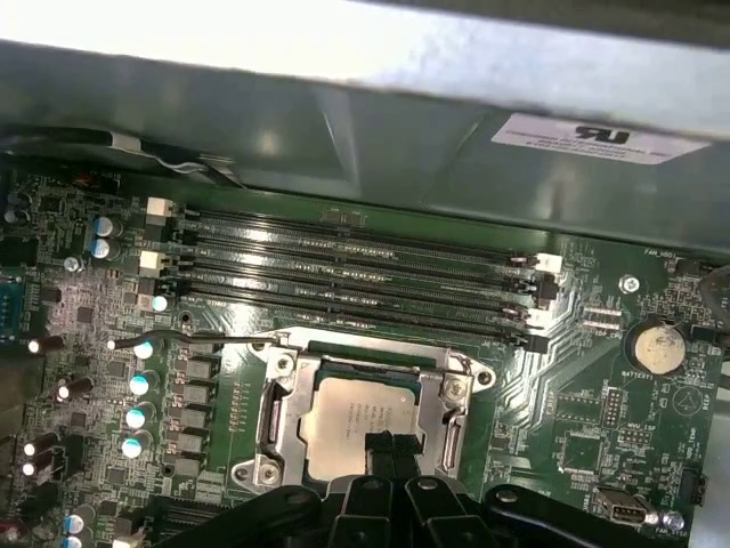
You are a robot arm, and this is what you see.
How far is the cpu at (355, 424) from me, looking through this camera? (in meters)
0.184 meters
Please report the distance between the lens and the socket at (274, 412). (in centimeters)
18.7 centimeters
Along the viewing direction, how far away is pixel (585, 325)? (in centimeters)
18.8 centimeters
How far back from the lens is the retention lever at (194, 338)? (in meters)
0.189 meters
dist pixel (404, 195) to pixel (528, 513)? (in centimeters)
10.4 centimeters
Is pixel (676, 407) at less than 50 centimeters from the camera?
Yes
